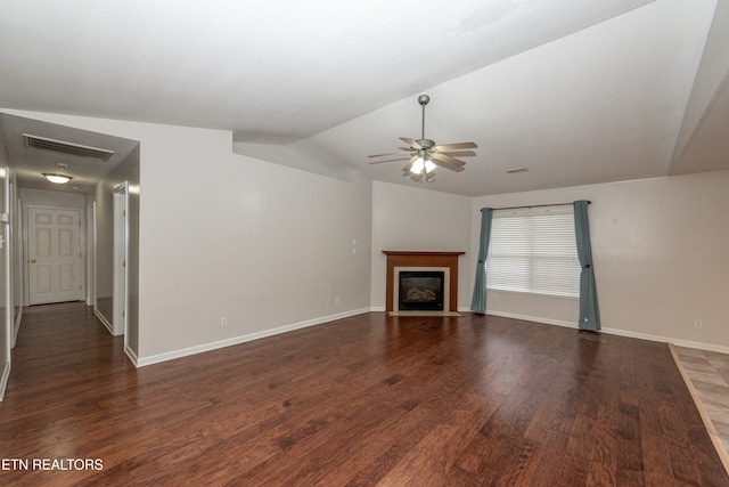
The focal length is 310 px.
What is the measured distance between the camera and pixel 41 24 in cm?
164

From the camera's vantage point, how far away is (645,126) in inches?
127

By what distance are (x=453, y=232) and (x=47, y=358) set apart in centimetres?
653

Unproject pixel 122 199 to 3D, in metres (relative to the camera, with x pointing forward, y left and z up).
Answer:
(4.37, 3.44, 0.63)

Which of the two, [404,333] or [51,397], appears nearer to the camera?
[51,397]

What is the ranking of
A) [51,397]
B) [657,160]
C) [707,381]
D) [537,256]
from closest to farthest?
[51,397], [707,381], [657,160], [537,256]

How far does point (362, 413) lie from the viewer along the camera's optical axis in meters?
2.52

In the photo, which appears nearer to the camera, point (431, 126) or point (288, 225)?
point (431, 126)

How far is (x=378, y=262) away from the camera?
6.30 m

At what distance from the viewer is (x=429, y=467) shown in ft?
6.31

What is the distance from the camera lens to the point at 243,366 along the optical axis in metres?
3.39

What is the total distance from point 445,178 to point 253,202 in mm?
3278

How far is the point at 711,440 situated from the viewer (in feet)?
7.31

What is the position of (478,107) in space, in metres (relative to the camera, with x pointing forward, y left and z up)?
(3.27, -1.21, 1.44)

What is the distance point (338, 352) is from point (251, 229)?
201 cm

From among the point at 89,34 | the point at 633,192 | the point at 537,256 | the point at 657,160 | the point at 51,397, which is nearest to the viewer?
the point at 89,34

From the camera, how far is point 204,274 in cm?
378

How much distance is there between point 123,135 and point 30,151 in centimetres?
152

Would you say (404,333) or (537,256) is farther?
(537,256)

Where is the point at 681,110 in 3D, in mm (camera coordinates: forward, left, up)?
(2875, -2962, 1244)

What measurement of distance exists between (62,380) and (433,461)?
11.5ft

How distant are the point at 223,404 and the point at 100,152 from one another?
3.30m

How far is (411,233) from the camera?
21.2 feet
